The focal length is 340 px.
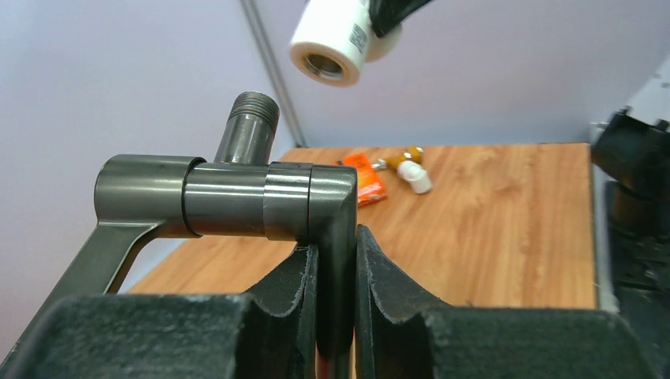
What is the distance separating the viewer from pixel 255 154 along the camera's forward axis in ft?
0.409

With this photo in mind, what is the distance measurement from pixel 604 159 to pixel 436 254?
0.234 metres

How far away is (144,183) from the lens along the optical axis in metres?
0.107

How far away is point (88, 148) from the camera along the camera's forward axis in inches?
23.18

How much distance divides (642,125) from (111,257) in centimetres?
47.3

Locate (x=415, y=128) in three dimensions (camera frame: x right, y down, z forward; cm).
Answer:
(18.5, -15.9, 84.4)

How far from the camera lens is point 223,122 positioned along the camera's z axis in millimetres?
823

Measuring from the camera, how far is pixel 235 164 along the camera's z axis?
0.378 ft

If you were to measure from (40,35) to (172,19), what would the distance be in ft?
0.787

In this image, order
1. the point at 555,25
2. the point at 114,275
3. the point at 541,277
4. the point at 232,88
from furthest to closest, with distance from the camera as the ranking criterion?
the point at 232,88
the point at 555,25
the point at 541,277
the point at 114,275

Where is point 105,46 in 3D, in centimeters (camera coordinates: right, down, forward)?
(-42.2, -26.2, 60.4)

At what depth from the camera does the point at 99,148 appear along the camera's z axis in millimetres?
604

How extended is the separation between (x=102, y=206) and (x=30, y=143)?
590 millimetres

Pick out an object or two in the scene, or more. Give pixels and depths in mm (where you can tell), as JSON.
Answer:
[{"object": "small bottle", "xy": [406, 170], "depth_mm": 633}, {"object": "faucet", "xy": [269, 210], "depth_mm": 107}, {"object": "orange packet", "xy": [362, 180]}]

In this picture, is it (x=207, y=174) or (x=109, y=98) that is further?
(x=109, y=98)

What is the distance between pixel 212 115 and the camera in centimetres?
79.6

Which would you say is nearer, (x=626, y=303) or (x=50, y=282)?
(x=626, y=303)

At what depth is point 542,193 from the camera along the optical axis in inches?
21.13
